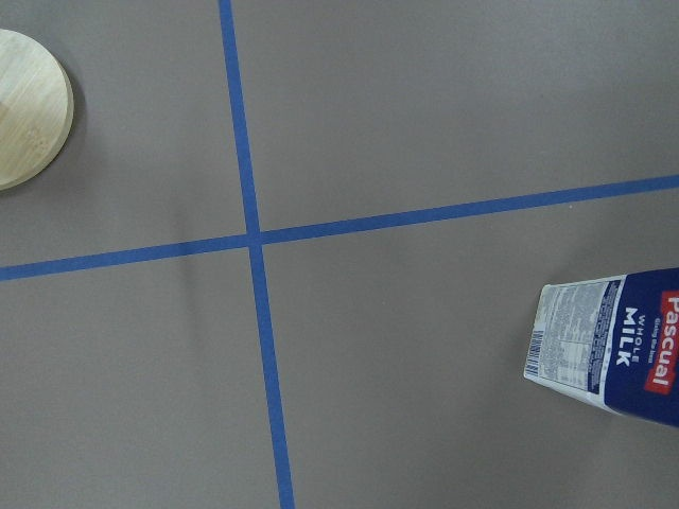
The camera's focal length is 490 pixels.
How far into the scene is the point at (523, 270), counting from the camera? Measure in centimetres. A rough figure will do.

37 cm

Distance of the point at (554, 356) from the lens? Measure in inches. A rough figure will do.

12 in

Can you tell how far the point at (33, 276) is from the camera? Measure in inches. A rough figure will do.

14 in

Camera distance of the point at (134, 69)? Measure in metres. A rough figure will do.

0.39 m

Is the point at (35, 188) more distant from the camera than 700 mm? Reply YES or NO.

NO

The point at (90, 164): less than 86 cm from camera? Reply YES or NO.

YES

